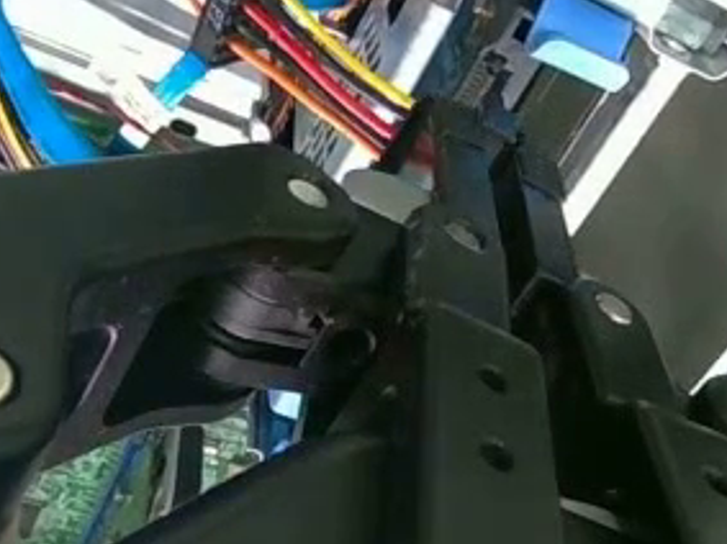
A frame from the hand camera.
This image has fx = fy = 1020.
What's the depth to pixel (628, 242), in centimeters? 27.8cm
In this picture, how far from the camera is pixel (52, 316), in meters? 0.079m
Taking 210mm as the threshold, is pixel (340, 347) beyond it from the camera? No
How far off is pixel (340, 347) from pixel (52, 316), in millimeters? 42mm
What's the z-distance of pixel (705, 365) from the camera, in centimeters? 19.7cm
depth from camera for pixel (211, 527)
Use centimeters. 7.4cm
